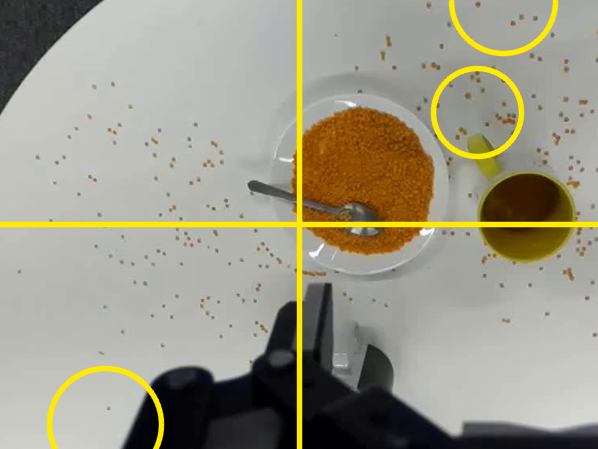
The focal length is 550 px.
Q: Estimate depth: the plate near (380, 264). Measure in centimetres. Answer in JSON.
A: {"value_cm": 58.0}
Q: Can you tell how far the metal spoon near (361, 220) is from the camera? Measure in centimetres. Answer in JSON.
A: {"value_cm": 56.9}
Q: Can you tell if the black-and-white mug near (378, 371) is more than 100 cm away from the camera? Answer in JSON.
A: {"value": false}
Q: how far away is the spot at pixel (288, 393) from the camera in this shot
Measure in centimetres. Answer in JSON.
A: {"value_cm": 10.6}
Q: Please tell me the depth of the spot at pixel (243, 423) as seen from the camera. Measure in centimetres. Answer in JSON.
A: {"value_cm": 10.8}
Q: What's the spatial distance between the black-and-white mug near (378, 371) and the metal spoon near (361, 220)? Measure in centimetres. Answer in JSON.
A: {"value_cm": 16.4}
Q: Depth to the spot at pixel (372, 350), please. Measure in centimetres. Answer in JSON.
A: {"value_cm": 60.5}
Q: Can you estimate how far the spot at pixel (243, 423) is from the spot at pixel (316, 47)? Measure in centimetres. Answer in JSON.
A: {"value_cm": 49.3}
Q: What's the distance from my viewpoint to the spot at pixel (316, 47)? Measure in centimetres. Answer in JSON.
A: {"value_cm": 55.1}
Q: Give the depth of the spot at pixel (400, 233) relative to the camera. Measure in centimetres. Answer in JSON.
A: {"value_cm": 56.4}
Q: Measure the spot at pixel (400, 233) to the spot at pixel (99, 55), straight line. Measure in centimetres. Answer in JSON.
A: {"value_cm": 36.9}
